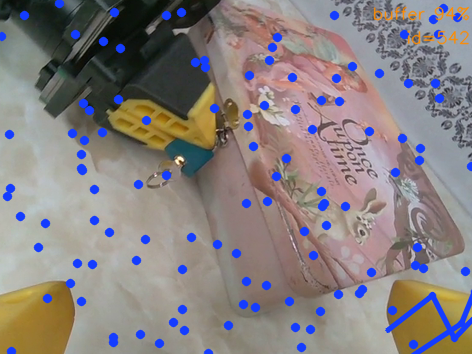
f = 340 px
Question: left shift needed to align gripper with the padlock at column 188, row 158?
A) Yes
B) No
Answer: A

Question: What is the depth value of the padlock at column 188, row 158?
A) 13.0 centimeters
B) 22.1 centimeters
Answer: B

